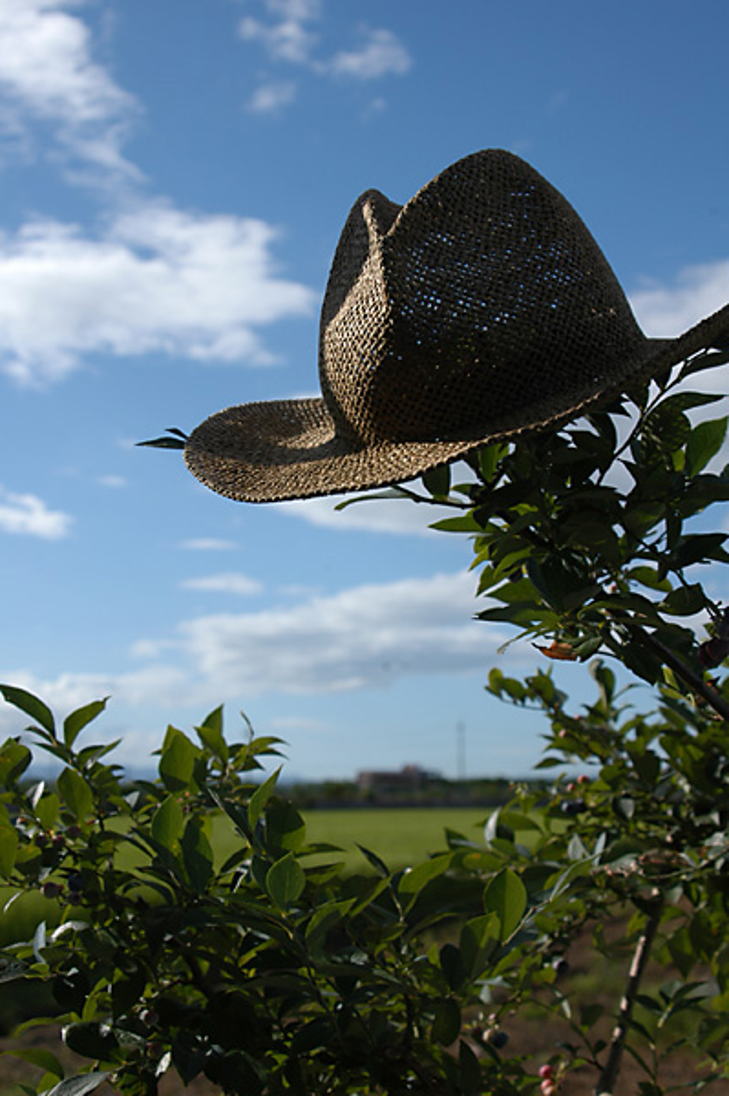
1. What does the hat crown measure across in cm?
Approximately 15.2 centimeters
2. I'd like to know the width of the green leaf at pixel x=507, y=901. Give it in cm.
Approximately 2.4 centimeters
